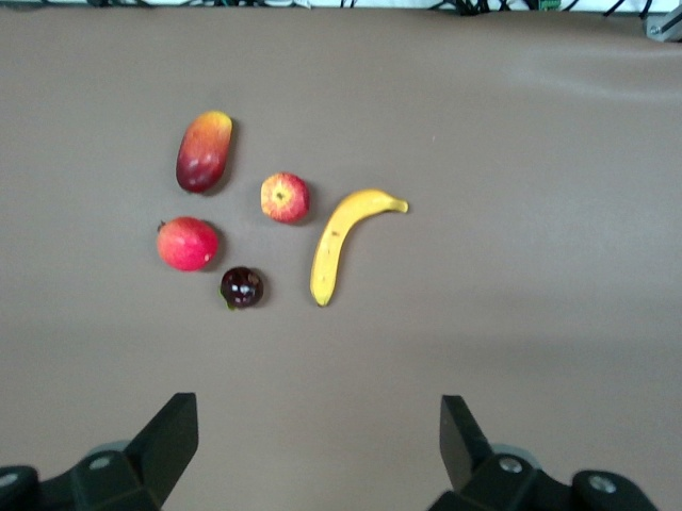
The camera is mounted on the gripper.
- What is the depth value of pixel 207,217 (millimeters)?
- 624mm
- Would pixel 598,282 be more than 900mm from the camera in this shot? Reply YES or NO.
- NO
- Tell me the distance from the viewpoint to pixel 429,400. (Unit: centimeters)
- 61.3cm
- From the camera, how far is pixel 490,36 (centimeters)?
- 59.7cm
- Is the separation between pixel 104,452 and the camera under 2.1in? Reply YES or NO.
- NO
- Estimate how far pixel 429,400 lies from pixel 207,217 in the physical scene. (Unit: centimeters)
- 43.2cm
